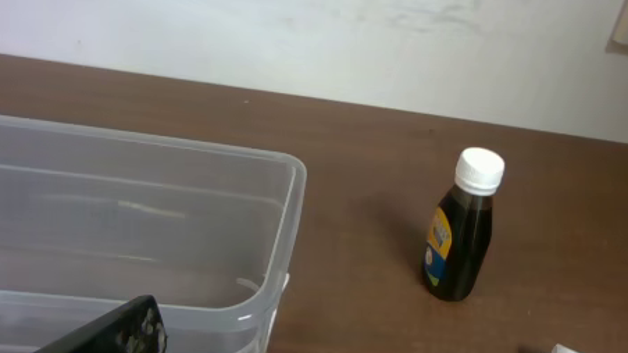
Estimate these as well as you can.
Distance from the fingertips to the white cap at (482,164): 21cm.
In this image, the dark bottle at (460,228) sits on the gripper's right.
Looking down the gripper's axis, the fingertips are behind the container at (96,217) by 18cm.
The left-right offset of the container at (96,217) with respect to the end effector is 19cm left.
